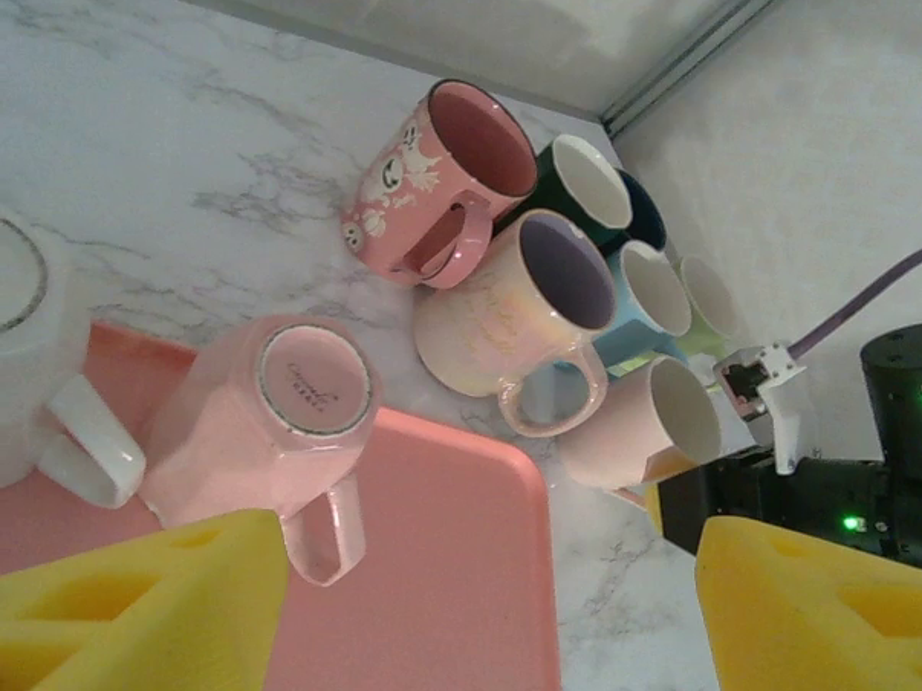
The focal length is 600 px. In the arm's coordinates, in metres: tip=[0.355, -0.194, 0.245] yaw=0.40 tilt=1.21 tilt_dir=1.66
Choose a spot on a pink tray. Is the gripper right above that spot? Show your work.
Pink tray: pixel (436, 636)
Going straight down, the gripper lands at: (148, 665)
Offset right in the image ≈ 0.144 m
Offset up in the image ≈ 0.026 m
Image right, in the arm's axes = (cos(yaw), sin(yaw)) = (cos(0.40), sin(0.40)) = (0.921, 0.389)
Image up, in the arm's axes = (-sin(yaw), cos(yaw)) = (-0.389, 0.921)
Move = offset right · image right + offset up · image up = 0.144 · (0.921, 0.389) + 0.026 · (-0.389, 0.921) = (0.123, 0.080) m
Target = tip + move = (0.355, -0.194) + (0.123, 0.080) = (0.478, -0.114) m
Distance to move = √(0.123² + 0.080²) = 0.147 m
Lined up (within 0.02 m)? 0.147 ≥ 0.02, so no
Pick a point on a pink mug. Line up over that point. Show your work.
Pink mug: pixel (422, 178)
Going straight down, the gripper lands at: (148, 665)
Offset right in the image ≈ 0.053 m
Offset up in the image ≈ 0.256 m
Image right, in the arm's axes = (cos(yaw), sin(yaw)) = (cos(0.40), sin(0.40)) = (0.921, 0.389)
Image up, in the arm's axes = (-sin(yaw), cos(yaw)) = (-0.389, 0.921)
Move = offset right · image right + offset up · image up = 0.053 · (0.921, 0.389) + 0.256 · (-0.389, 0.921) = (-0.051, 0.256) m
Target = tip + move = (0.355, -0.194) + (-0.051, 0.256) = (0.304, 0.062) m
Distance to move = √((-0.051)² + 0.256²) = 0.261 m
Lined up before moving (within 0.02 m)? 0.261 ≥ 0.02, so no
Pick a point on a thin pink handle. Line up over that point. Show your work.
Thin pink handle: pixel (583, 356)
Going straight down, the gripper lands at: (148, 665)
Offset right in the image ≈ 0.174 m
Offset up in the image ≈ 0.177 m
Image right, in the arm's axes = (cos(yaw), sin(yaw)) = (cos(0.40), sin(0.40)) = (0.921, 0.389)
Image up, in the arm's axes = (-sin(yaw), cos(yaw)) = (-0.389, 0.921)
Move = offset right · image right + offset up · image up = 0.174 · (0.921, 0.389) + 0.177 · (-0.389, 0.921) = (0.091, 0.231) m
Target = tip + move = (0.355, -0.194) + (0.091, 0.231) = (0.446, 0.037) m
Distance to move = √(0.091² + 0.231²) = 0.248 m
Lined up before moving (within 0.02 m)? 0.248 ≥ 0.02, so no
